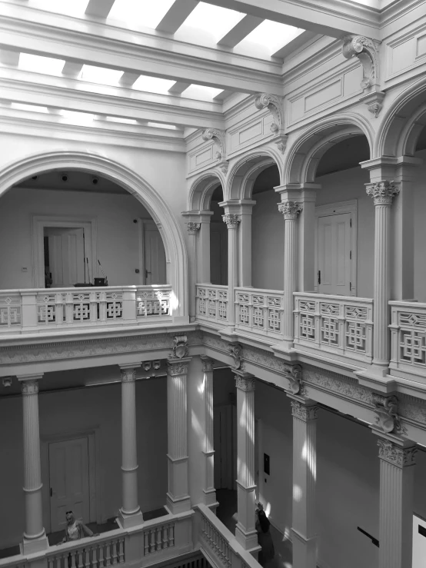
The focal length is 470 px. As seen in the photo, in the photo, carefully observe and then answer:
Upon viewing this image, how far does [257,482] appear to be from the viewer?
14.0m

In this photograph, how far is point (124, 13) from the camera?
633cm

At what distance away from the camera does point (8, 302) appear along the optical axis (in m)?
9.31

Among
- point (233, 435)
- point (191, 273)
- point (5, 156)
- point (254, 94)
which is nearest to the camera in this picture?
point (254, 94)

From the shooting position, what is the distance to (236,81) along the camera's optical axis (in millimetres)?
7219

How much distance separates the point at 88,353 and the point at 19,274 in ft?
10.9

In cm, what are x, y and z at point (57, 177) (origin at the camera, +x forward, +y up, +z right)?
(1207, 271, -398)

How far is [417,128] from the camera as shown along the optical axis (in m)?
5.93

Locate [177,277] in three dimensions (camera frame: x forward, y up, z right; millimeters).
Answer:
(11062, 162, -837)

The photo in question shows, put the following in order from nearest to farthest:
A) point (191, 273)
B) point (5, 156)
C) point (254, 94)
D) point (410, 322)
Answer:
1. point (410, 322)
2. point (254, 94)
3. point (5, 156)
4. point (191, 273)

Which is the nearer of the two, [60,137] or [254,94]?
[254,94]

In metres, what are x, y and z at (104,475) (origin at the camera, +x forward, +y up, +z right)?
(13.05, -5.29, -2.98)

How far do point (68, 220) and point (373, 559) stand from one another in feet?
34.8

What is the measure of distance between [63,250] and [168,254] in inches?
128

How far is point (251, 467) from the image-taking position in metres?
9.62

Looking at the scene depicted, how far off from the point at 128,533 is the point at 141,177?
7863 mm

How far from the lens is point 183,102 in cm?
895

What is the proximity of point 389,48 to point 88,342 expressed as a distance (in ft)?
25.2

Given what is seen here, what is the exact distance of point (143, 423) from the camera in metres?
13.5

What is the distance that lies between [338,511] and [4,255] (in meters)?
9.99

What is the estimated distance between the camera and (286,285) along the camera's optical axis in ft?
25.9

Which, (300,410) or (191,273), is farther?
(191,273)
